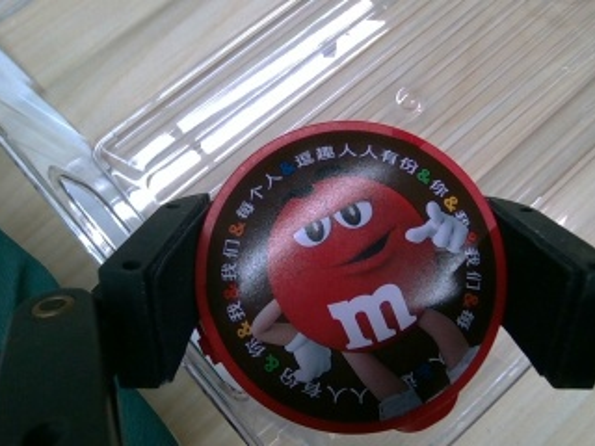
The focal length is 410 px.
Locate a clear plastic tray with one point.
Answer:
[519, 82]

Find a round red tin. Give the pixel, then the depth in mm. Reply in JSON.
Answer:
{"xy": [352, 279], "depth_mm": 73}

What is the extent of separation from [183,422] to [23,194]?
0.120 metres

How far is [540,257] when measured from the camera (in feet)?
0.243

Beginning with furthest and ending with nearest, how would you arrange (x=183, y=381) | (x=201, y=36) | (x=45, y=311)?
(x=201, y=36) > (x=183, y=381) > (x=45, y=311)

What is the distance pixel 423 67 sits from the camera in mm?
192

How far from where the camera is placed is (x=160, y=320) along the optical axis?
0.070 m

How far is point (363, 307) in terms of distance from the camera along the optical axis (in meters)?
0.073

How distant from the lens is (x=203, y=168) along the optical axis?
184mm

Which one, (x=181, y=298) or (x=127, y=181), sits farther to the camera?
(x=127, y=181)

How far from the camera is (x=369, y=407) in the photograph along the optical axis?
70 mm

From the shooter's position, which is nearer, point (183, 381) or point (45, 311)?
point (45, 311)

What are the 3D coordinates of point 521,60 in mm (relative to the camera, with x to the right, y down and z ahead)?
(111, -81, 194)

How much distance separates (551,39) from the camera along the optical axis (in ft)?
0.642

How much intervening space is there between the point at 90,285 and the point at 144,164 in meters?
0.057

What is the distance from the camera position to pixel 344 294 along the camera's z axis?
0.073 metres

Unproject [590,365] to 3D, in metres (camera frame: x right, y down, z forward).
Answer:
(0.053, 0.026, 0.070)

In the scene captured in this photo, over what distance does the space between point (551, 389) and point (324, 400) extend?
155mm

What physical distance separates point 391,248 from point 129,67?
169mm
